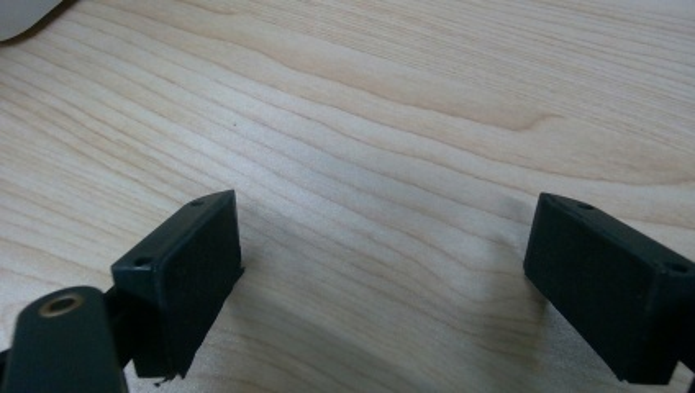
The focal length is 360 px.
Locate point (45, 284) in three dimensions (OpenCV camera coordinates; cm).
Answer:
(-8.4, 2.5, 9.9)

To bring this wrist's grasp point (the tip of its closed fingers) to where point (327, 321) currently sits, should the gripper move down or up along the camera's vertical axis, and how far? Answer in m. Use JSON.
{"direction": "down", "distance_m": 0.027}

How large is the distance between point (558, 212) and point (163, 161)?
0.379 feet

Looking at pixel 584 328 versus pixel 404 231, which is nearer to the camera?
pixel 584 328

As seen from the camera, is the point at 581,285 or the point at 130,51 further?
the point at 130,51

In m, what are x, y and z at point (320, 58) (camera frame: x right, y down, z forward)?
(-0.010, -0.054, 0.139)

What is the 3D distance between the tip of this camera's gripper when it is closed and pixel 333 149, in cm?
2.7

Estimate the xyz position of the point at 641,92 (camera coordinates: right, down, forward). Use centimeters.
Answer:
(10.8, -3.8, 13.0)

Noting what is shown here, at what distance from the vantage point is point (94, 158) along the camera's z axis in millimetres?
118

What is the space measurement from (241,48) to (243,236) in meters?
0.081

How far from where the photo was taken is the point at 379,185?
113mm

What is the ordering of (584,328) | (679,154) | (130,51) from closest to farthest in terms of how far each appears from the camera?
(584,328), (679,154), (130,51)

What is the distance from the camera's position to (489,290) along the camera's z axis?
3.83 inches

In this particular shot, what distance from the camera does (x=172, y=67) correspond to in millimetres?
138

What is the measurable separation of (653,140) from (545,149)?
3.8 cm

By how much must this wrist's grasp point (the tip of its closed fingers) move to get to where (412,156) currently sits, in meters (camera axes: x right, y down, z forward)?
(0.013, -0.020, 0.005)

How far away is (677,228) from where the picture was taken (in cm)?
10.5

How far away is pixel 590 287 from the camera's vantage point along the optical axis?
6.9 centimetres

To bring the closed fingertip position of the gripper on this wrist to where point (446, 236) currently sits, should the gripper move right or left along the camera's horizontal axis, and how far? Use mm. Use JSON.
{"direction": "right", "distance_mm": 20}

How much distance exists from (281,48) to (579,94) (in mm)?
114

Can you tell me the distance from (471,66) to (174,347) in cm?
13.2

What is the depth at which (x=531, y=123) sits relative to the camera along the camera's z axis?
0.124 metres

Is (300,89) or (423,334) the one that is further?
(300,89)

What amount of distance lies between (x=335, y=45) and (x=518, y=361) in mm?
125

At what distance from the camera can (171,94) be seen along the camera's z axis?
0.431ft

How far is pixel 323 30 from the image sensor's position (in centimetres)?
14.7

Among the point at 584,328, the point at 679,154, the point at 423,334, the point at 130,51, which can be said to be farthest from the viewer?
the point at 130,51
